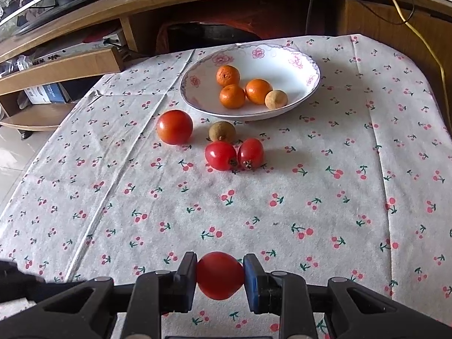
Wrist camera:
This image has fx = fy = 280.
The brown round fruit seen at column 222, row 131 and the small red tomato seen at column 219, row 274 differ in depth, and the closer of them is the small red tomato.
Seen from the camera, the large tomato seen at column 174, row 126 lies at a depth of 30.2 cm.
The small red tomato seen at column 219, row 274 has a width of 2.5 cm.
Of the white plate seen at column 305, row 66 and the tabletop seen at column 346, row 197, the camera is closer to the tabletop.
